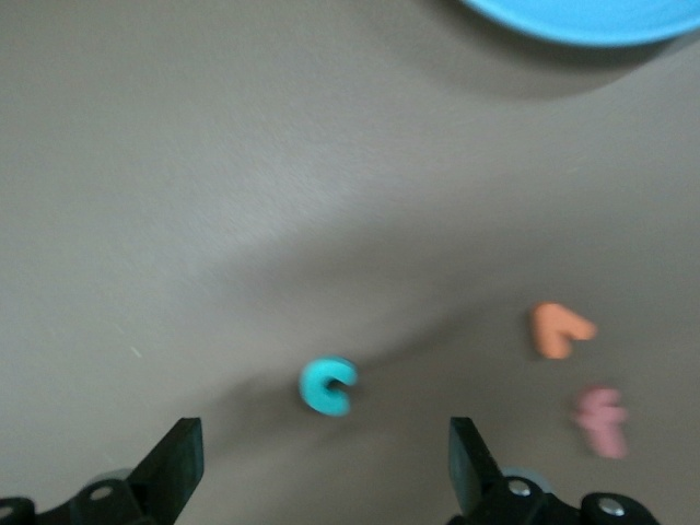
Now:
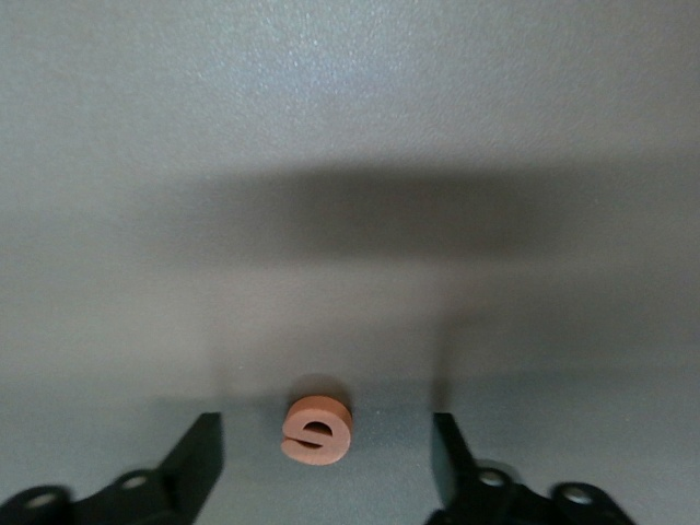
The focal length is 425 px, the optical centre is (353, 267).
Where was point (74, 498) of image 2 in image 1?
on the gripper
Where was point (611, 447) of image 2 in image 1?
out of view
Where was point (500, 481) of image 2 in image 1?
on the gripper
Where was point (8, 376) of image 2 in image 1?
out of view
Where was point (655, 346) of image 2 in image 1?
out of view
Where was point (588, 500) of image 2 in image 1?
on the gripper
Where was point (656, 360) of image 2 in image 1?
out of view
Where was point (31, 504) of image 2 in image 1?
on the gripper
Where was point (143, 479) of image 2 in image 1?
on the gripper
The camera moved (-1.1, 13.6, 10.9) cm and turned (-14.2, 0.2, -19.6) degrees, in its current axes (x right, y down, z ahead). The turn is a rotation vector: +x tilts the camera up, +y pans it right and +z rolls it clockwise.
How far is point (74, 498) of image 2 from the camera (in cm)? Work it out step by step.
Same point in image 1: it moves with the camera, so can't triangulate
Depth by eye ≈ 17.4 cm
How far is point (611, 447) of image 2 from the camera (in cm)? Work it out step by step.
Same point in image 1: out of view, so can't triangulate
Depth by eye ≈ 15.5 cm
